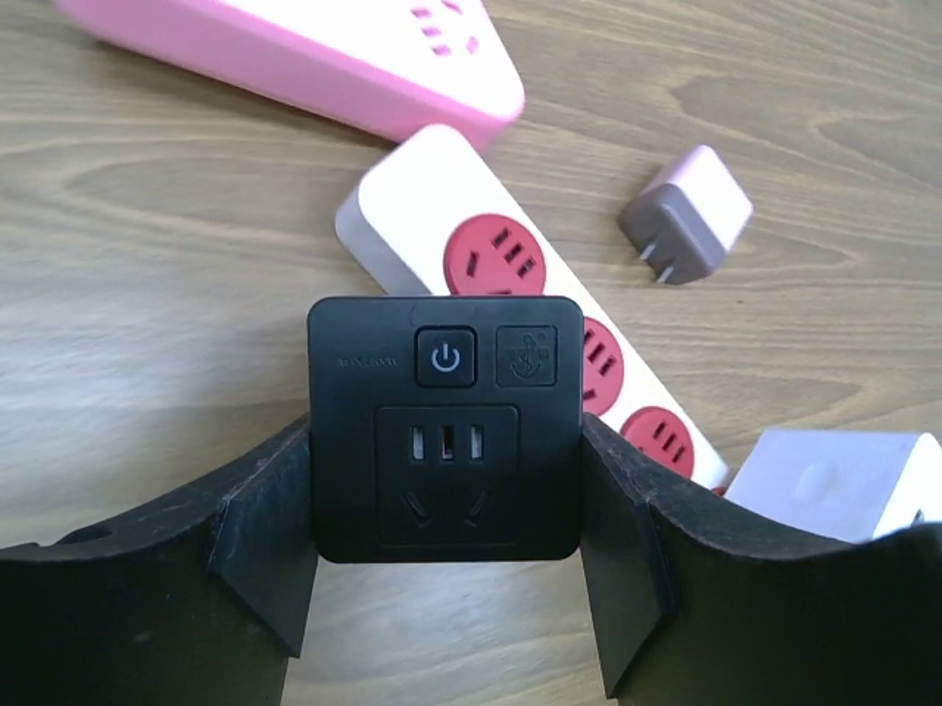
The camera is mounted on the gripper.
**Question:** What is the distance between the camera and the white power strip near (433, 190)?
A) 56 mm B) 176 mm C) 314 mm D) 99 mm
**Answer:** B) 176 mm

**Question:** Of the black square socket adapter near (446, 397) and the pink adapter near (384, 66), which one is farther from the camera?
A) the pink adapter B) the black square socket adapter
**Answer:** A) the pink adapter

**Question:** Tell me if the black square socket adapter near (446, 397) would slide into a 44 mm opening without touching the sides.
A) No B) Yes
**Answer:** A) No

